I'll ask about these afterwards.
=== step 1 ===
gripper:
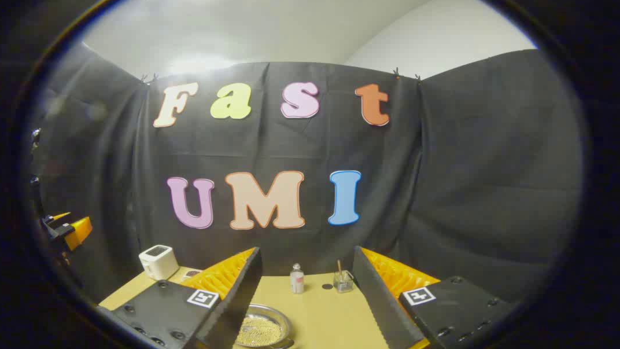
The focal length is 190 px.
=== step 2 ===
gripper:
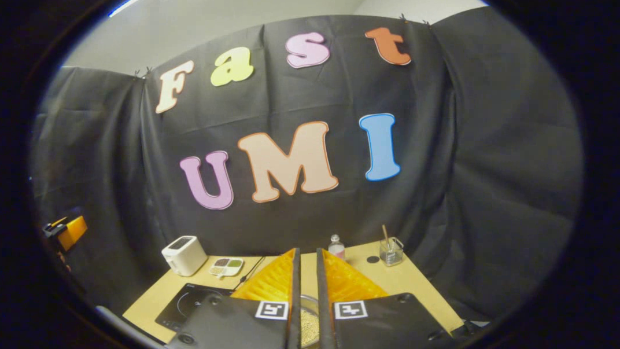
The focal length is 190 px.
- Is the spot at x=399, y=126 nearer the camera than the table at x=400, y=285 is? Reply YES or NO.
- NO.
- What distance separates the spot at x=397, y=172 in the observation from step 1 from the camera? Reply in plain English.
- Approximately 93.8 cm.
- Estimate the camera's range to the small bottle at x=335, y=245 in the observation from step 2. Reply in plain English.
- Estimated at 61.4 cm.
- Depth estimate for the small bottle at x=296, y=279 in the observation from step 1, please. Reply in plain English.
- Its depth is about 68.1 cm.
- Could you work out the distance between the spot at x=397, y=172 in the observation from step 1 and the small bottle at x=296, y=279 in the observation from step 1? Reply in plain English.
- Straight line: 78.8 cm.
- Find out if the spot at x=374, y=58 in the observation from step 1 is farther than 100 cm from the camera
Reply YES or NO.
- YES.
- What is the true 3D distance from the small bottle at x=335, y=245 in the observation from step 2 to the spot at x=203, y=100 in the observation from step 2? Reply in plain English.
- About 91.3 cm apart.
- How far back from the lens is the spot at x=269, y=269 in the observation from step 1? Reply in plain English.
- The depth is 85.0 cm.
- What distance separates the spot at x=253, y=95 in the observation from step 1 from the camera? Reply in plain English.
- The depth is 89.1 cm.
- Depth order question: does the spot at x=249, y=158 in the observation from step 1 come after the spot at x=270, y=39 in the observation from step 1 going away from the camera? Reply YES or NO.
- NO.
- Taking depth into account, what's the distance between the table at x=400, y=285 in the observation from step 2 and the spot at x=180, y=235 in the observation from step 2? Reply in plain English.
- ~107.6 cm
